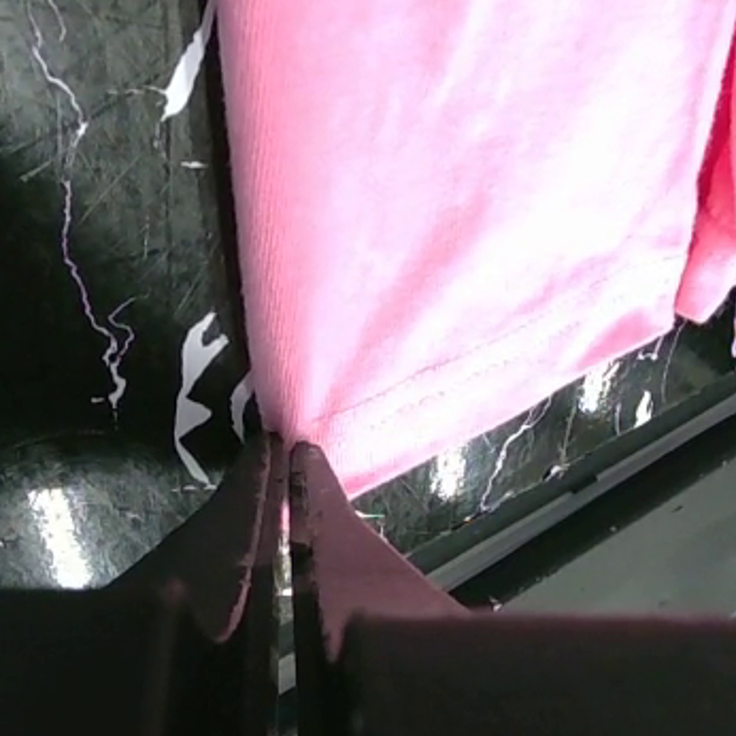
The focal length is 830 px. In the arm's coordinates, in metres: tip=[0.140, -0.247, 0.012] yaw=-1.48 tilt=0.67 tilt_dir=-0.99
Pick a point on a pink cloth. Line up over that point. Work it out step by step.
Pink cloth: at (477, 35)
Spot straight below the gripper: (277, 453)
Offset right in the image ~ 0.036 m
Offset up in the image ~ 0.069 m
Image right, in the arm's axes = (cos(yaw), sin(yaw)) = (cos(-1.48), sin(-1.48)) = (0.091, -0.996)
Image up, in the arm's axes = (-sin(yaw), cos(yaw)) = (0.996, 0.091)
Move = offset right * image right + offset up * image up = 0.036 * (0.091, -0.996) + 0.069 * (0.996, 0.091) = (0.072, -0.030) m
New position = tip + move = (0.140, -0.247) + (0.072, -0.030) = (0.212, -0.277) m
Length of the move = sqrt(0.072**2 + (-0.030)**2) = 0.078 m
Lined up before the move (within 0.02 m)? 0.078 >= 0.02, so no
